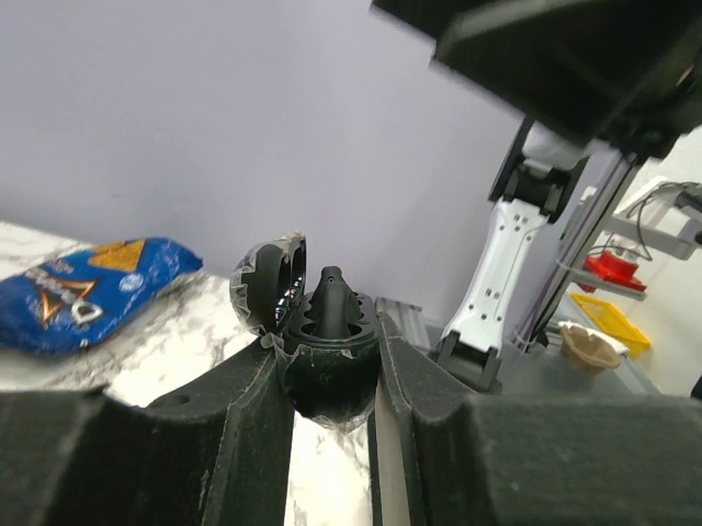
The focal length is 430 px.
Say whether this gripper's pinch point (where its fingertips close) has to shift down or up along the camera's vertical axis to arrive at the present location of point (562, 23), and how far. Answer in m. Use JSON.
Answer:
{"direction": "up", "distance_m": 0.102}

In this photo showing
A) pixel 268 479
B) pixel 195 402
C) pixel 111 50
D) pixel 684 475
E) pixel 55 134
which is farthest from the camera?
pixel 55 134

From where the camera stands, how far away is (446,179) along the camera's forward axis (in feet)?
2.325

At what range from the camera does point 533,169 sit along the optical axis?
1.737 feet

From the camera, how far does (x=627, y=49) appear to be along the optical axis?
16.0cm

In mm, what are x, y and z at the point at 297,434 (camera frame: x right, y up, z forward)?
(-66, -194, 499)

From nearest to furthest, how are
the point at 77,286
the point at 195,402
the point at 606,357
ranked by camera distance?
the point at 195,402 → the point at 77,286 → the point at 606,357

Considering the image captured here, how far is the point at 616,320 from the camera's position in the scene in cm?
266.6

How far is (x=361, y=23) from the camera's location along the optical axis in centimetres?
60.1

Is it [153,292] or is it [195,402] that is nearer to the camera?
[195,402]

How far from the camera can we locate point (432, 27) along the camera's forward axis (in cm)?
19.1

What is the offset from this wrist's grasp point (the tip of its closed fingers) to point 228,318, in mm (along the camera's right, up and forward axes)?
(-181, -56, 494)

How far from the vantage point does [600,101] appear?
6.63 inches

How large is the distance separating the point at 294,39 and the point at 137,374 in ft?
1.620

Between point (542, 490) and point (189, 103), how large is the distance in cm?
72.3

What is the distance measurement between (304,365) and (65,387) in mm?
481

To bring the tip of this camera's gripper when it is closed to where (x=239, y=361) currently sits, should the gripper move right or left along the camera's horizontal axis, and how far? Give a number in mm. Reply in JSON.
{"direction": "left", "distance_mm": 20}

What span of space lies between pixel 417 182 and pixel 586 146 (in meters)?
0.541

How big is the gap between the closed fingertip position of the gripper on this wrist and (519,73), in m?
0.111

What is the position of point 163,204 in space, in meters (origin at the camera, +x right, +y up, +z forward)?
(-0.320, 0.108, 0.721)

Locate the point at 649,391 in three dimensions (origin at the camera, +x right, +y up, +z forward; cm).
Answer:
(58.0, -24.2, 83.2)

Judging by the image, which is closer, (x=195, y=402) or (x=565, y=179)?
(x=195, y=402)

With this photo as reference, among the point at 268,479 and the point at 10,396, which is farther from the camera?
the point at 268,479

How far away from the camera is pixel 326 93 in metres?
0.644

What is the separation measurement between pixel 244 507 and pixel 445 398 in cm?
4.1

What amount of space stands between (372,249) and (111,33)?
509 mm

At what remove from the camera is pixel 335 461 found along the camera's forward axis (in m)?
0.482
